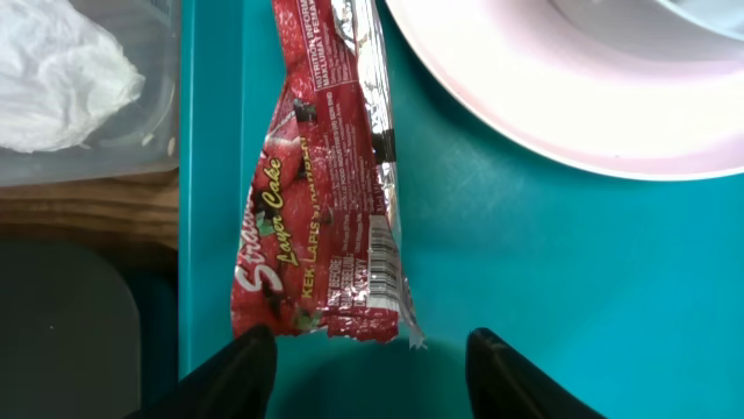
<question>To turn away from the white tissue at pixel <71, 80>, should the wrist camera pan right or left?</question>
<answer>Right.</answer>
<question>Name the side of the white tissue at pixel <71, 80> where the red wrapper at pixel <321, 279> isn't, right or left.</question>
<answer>Left.</answer>
